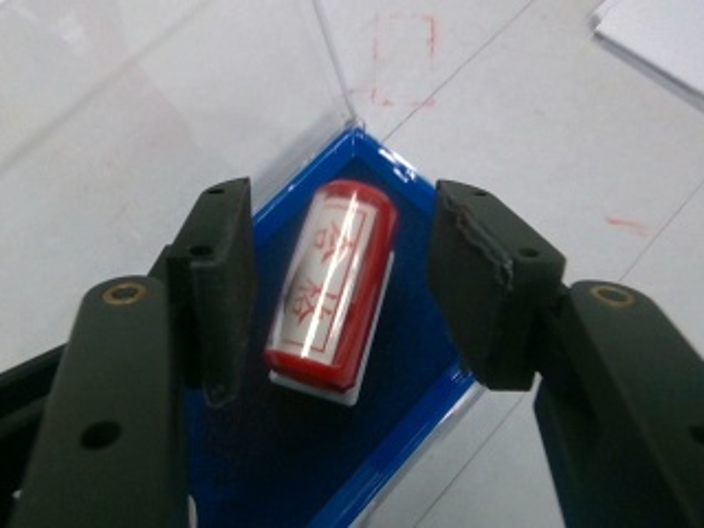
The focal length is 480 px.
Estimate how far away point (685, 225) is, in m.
0.16
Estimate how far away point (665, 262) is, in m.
0.16
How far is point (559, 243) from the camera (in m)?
0.16
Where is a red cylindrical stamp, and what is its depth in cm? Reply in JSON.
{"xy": [339, 260], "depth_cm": 11.6}
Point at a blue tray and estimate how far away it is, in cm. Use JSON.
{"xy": [295, 456], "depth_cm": 13.2}
